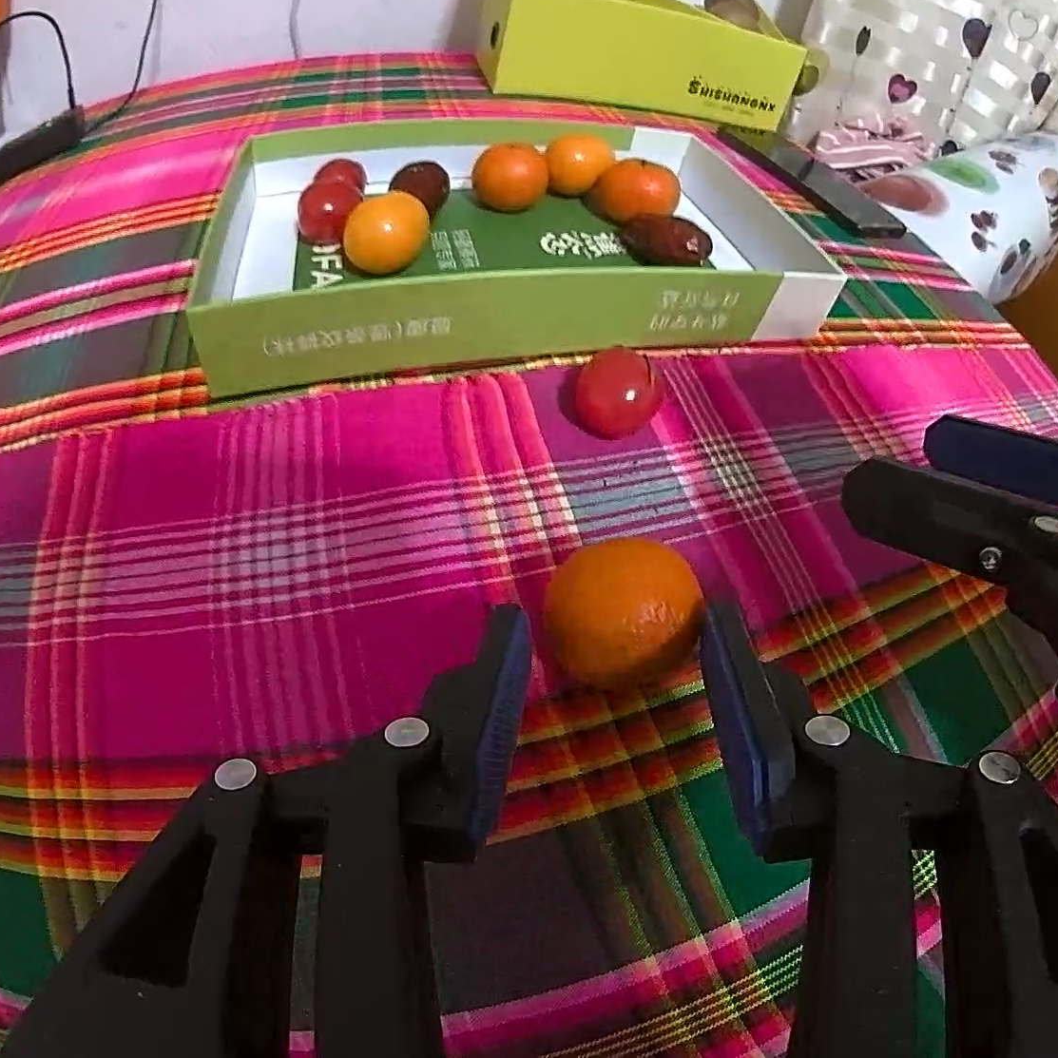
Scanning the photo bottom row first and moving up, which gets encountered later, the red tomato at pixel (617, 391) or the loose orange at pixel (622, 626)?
the red tomato

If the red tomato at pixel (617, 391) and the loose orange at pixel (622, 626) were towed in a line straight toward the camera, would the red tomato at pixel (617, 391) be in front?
no

